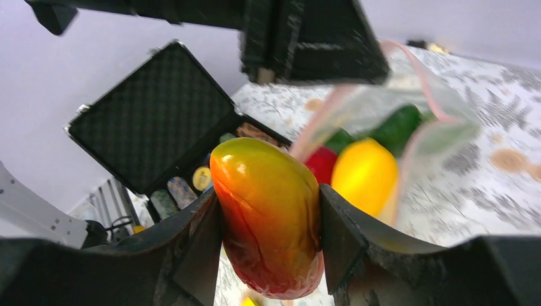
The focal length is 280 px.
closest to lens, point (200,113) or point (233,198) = Point (233,198)
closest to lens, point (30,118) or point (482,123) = Point (482,123)
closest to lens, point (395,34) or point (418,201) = Point (418,201)
